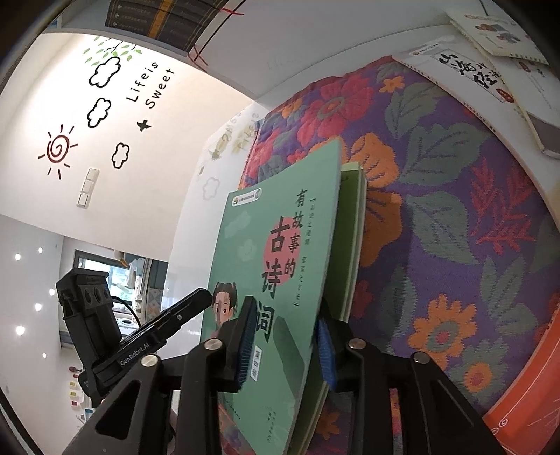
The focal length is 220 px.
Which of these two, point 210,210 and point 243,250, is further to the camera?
point 210,210

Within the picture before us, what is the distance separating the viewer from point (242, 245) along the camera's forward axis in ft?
0.624

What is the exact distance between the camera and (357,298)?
134mm

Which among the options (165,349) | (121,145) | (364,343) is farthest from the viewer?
(121,145)

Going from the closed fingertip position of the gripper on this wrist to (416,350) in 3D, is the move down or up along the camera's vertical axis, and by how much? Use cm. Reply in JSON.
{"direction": "down", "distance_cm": 2.3}

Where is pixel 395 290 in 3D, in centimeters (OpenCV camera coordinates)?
(6.9, 2.6, 11.6)

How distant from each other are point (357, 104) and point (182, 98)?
1.627 m

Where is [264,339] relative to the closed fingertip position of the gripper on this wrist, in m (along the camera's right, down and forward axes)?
(-0.013, 0.025, 0.005)

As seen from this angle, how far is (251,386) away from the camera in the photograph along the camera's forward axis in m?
0.134

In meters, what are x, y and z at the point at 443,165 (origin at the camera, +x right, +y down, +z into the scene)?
(0.105, -0.054, 0.104)

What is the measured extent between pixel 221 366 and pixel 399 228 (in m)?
0.125

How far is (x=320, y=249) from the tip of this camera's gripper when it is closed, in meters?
0.044

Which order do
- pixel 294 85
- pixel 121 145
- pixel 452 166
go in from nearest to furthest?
1. pixel 452 166
2. pixel 294 85
3. pixel 121 145

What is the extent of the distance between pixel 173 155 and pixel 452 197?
152.7 cm

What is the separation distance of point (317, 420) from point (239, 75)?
1.674 ft

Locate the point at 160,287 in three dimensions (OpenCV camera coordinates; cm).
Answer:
(-89.3, 29.7, 138.6)

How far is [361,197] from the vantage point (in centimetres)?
12.5

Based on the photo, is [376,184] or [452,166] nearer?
[452,166]

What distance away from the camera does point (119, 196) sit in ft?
3.447

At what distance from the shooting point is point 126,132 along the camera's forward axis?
1001mm

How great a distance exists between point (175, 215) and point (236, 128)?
108.3 centimetres

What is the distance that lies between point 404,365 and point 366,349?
17mm

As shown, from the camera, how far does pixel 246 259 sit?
179 millimetres

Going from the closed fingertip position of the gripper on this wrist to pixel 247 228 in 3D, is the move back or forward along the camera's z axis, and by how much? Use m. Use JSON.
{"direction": "forward", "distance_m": 0.059}

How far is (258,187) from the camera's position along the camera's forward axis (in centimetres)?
19.1

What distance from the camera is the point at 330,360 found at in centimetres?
7.1

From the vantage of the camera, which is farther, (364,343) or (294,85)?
(294,85)
